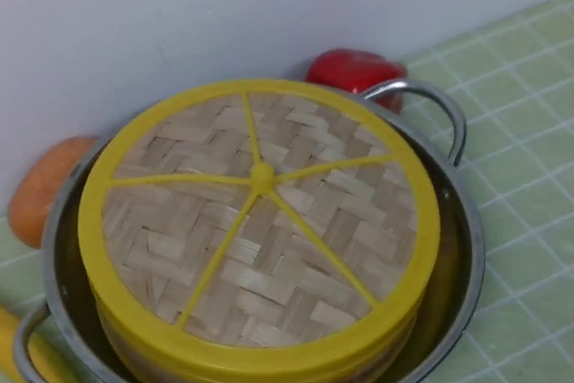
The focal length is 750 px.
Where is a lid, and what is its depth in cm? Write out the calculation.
Location: (261, 228)
Edge pixels: (78, 234), (438, 234)
Size in the image = 438 - 78 = 360 px
Real size: about 21.3 cm
Depth = focal length * real size / size in the image = 750 * 21.3 / 360 = 44.4 cm
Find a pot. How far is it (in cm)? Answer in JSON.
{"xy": [453, 289], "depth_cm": 46.7}
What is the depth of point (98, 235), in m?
0.438
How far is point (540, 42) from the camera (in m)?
0.690
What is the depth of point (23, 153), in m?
0.534
